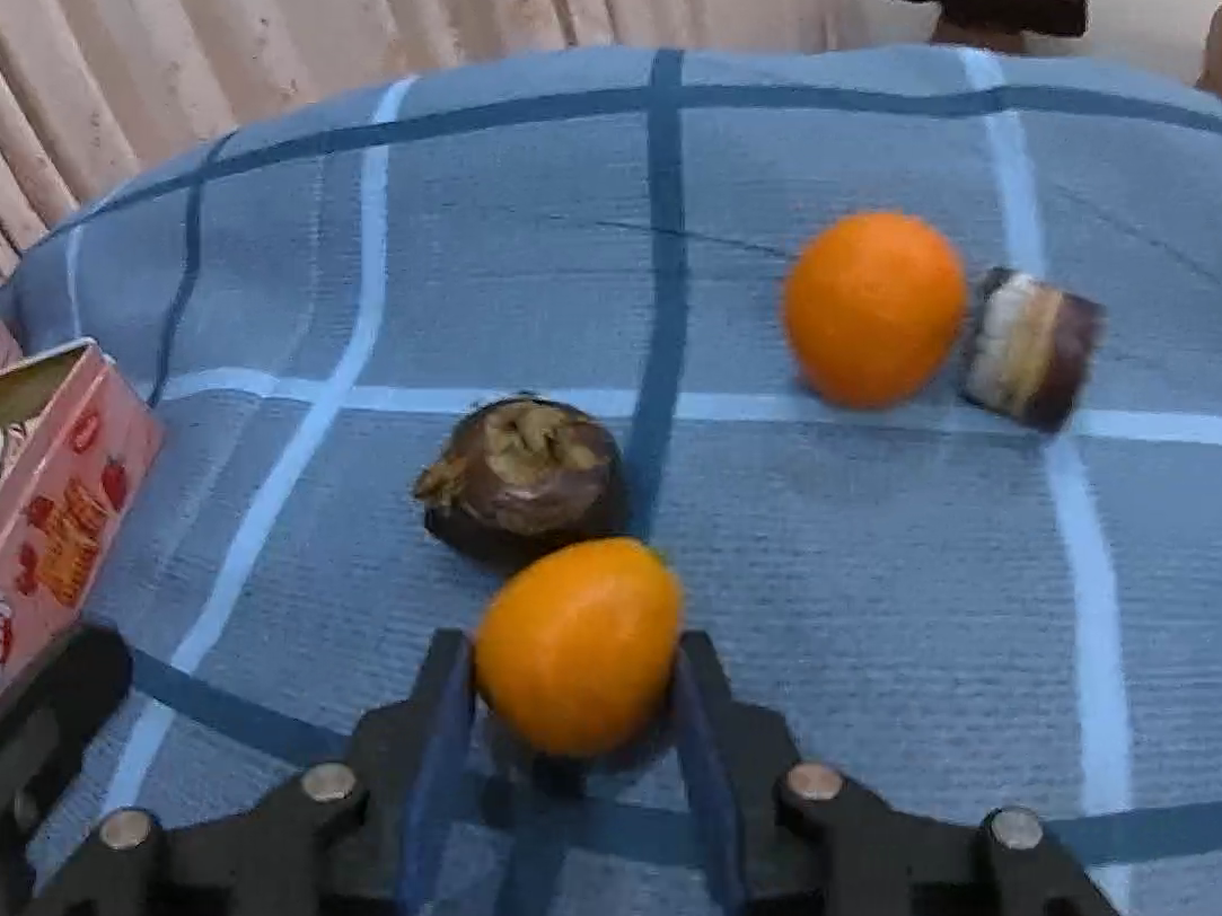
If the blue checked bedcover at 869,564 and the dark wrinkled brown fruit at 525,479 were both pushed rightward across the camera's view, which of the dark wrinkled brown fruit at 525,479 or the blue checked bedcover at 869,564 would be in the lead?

the blue checked bedcover

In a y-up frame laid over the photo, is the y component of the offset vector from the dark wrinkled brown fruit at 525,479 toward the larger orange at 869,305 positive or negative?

positive

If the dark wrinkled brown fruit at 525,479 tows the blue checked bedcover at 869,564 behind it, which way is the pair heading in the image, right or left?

left

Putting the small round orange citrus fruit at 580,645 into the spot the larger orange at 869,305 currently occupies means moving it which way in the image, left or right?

right

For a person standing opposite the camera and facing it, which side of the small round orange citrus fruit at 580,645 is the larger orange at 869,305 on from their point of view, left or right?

left

